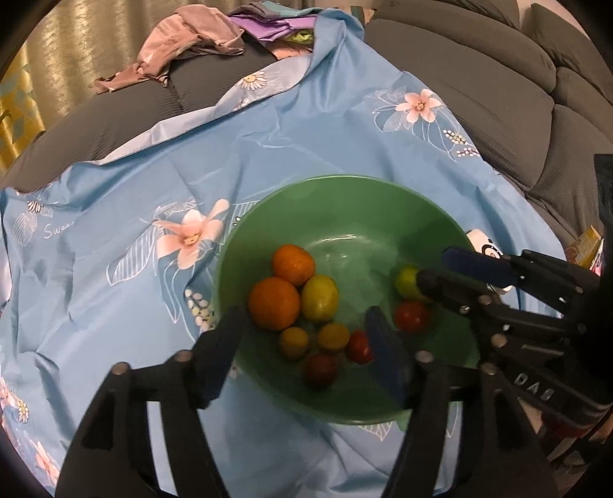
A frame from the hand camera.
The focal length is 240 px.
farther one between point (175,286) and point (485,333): Point (175,286)
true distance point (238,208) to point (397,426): 292 mm
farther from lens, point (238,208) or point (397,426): Point (238,208)
